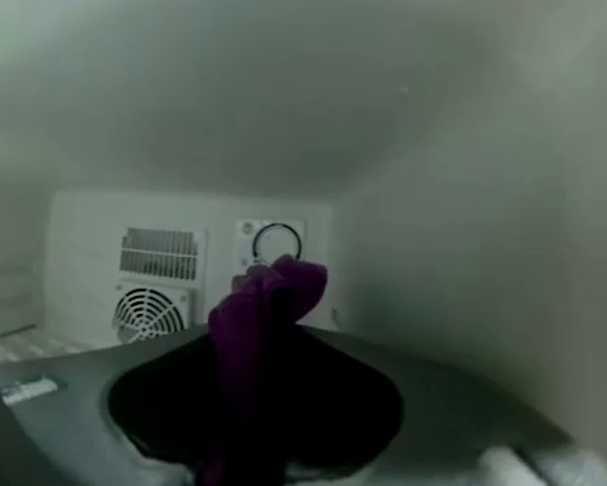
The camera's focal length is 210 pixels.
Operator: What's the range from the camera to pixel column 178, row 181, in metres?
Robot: 0.144 m.
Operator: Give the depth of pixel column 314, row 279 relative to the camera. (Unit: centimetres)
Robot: I'd say 10.2 cm.
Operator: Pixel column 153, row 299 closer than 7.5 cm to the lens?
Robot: no
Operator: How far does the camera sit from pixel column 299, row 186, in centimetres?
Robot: It's roughly 15.5 cm from the lens.
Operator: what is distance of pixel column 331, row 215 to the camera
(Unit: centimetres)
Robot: It's about 18.6 cm away.
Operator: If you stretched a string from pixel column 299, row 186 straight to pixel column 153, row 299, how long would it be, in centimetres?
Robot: ~16.9 cm
